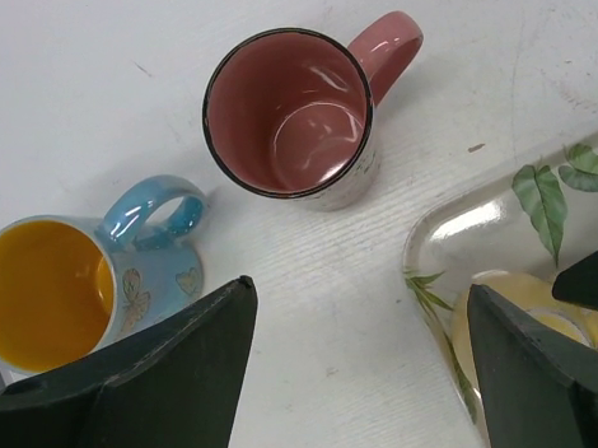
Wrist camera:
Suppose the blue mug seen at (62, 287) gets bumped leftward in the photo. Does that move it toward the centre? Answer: No
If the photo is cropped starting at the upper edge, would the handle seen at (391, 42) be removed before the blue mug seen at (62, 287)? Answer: Yes
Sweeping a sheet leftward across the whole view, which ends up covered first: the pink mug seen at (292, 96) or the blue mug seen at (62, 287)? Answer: The pink mug
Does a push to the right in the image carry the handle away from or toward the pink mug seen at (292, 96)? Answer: Away from
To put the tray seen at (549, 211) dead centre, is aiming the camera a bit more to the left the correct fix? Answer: No
